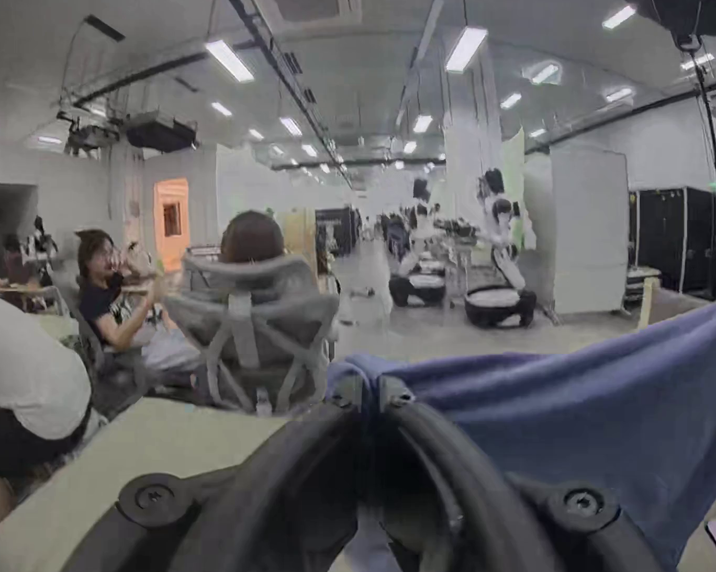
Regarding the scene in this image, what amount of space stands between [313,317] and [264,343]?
0.540 feet

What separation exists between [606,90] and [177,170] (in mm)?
10431

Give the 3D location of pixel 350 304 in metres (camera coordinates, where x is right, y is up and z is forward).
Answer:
(-0.091, -0.240, 3.828)

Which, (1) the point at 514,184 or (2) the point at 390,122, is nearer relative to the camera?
(1) the point at 514,184

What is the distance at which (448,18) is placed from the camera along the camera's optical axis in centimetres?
360.3

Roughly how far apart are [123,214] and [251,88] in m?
3.957

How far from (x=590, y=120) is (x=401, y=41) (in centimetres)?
509.3

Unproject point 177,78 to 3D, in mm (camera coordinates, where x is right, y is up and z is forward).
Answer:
(-3945, 4292, 4538)

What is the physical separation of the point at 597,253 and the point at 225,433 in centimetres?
336.5

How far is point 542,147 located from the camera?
584.2cm

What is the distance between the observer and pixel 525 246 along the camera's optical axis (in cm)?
303.9

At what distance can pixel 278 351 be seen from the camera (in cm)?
88.5

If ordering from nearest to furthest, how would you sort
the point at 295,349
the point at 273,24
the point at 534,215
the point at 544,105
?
1. the point at 295,349
2. the point at 273,24
3. the point at 534,215
4. the point at 544,105

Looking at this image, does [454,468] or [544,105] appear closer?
[454,468]

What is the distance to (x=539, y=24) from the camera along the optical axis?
328.1cm

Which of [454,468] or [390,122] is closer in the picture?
[454,468]

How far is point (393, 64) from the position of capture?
5.000 m

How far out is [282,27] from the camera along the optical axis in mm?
2245

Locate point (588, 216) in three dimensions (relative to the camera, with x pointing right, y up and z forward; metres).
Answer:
(2.322, 0.647, 2.351)

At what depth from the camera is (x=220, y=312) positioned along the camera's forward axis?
0.700m

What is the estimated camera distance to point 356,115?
6700 millimetres

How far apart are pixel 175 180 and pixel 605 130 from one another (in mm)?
10369

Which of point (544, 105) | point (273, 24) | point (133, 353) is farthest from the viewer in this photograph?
point (544, 105)
